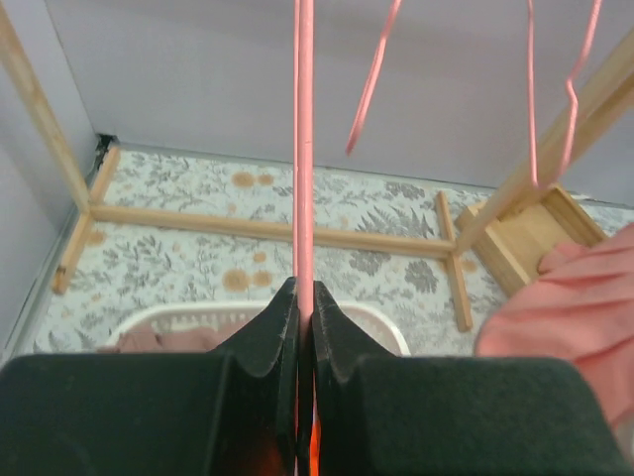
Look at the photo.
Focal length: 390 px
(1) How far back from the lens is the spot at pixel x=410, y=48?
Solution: 58.3 cm
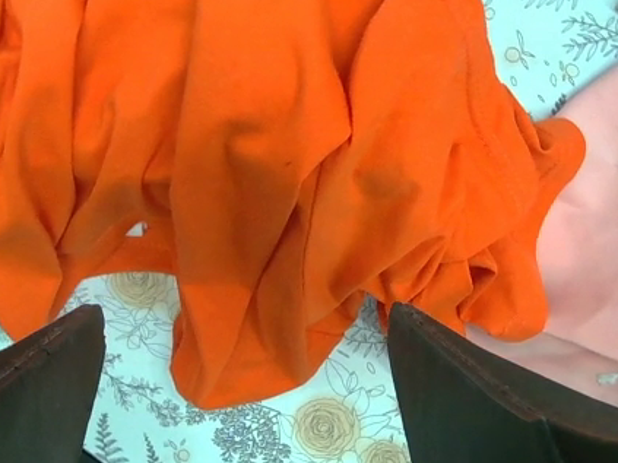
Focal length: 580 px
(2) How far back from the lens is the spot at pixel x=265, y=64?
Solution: 20.7 cm
